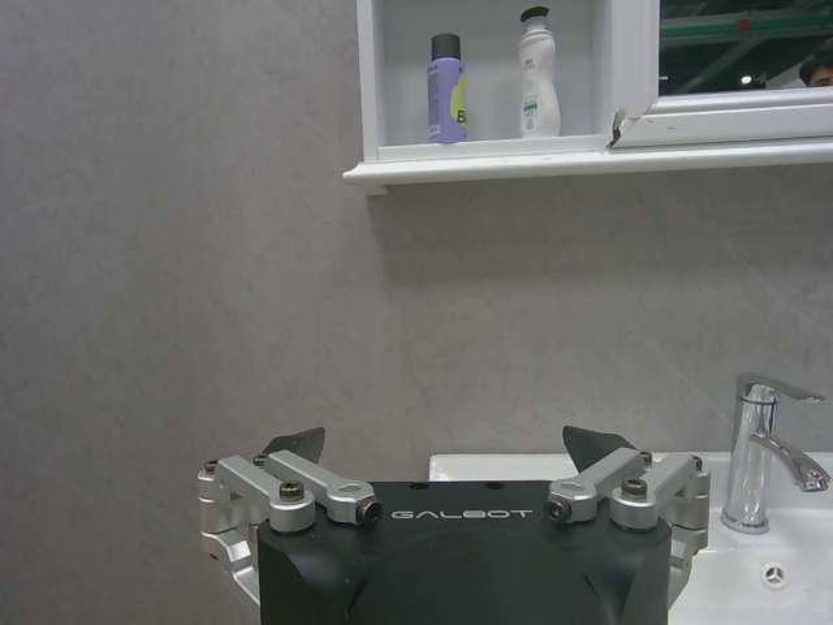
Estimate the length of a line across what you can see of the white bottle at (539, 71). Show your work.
True size ≈ 3.5 cm
Edges: (522, 72), (554, 71)
Size in the image = √((554 - 522)² + (72 - 71)²) = 32 px
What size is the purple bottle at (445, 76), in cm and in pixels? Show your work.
True size ≈ 12.0 cm
Edges: (444, 34), (449, 142)
Size in the image = √((449 - 444)² + (142 - 34)²) = 108 px
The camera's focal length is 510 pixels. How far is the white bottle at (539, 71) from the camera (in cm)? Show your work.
Depth = focal length · true size / size in the image = 510 · 3.5 / 32 = 55.8 cm
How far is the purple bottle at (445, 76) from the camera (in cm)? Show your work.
Depth = focal length · true size / size in the image = 510 · 12.0 / 108 = 56.7 cm
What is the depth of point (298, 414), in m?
0.723
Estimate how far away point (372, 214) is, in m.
0.679
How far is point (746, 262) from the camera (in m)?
0.640
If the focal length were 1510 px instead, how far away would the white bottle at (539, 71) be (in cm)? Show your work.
Depth = focal length · true size / size in the image = 1510 · 3.5 / 32 = 165.2 cm
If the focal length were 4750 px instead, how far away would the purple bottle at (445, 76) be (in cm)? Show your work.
Depth = focal length · true size / size in the image = 4750 · 12.0 / 108 = 527.8 cm
